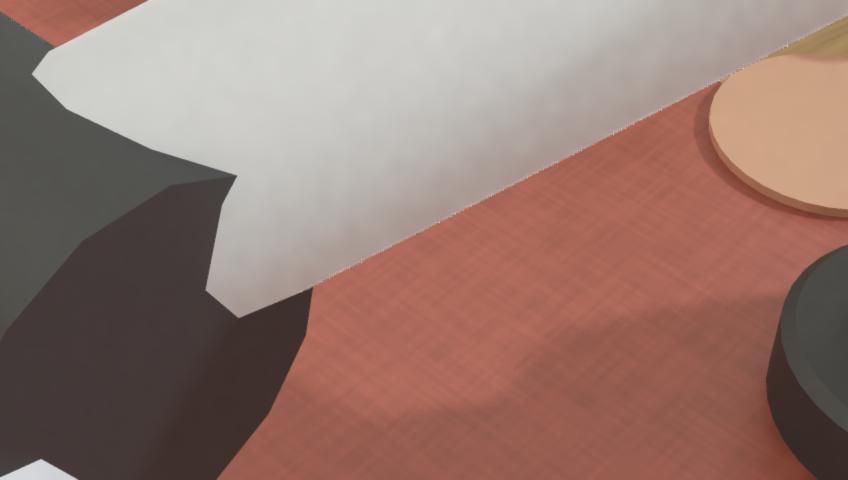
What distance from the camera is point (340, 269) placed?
264 mm

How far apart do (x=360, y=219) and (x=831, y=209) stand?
334mm

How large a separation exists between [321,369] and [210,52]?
10.22 inches

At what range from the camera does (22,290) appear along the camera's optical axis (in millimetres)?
217

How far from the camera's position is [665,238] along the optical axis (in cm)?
53.6

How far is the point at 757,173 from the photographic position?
55.4 centimetres

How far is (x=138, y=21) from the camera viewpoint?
0.250m

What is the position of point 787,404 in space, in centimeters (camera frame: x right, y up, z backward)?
(11.1, -5.0, -45.6)

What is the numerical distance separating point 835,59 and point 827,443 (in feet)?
0.713

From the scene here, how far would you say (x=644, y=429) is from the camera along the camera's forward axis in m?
0.472

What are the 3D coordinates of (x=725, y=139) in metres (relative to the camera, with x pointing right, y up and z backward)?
(0.115, 0.038, -0.569)

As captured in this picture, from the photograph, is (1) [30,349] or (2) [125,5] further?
(2) [125,5]

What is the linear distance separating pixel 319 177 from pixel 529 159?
3.7 centimetres

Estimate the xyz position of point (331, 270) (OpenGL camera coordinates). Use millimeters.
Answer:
(-16, -5, -258)

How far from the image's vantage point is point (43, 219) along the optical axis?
8.73 inches

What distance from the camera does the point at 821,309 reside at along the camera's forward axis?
46.2cm

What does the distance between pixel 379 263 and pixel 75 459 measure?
0.288m

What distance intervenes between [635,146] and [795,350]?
0.143 m

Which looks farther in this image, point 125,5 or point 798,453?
point 125,5

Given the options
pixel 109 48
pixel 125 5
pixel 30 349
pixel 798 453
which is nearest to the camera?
pixel 30 349

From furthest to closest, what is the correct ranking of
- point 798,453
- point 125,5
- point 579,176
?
point 125,5 → point 579,176 → point 798,453

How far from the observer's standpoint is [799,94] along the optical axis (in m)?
0.589
